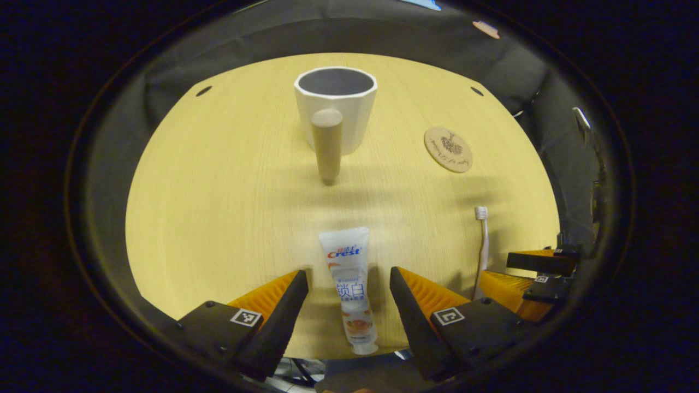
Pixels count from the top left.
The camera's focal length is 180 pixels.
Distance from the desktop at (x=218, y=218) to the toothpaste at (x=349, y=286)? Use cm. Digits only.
17.2
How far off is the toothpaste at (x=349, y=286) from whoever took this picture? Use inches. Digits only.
5.5
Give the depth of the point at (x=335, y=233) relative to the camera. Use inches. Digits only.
6.7
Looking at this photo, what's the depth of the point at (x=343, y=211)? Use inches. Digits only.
7.3
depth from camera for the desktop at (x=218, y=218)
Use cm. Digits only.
16.8
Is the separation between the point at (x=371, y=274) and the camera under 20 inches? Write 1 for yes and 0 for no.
1
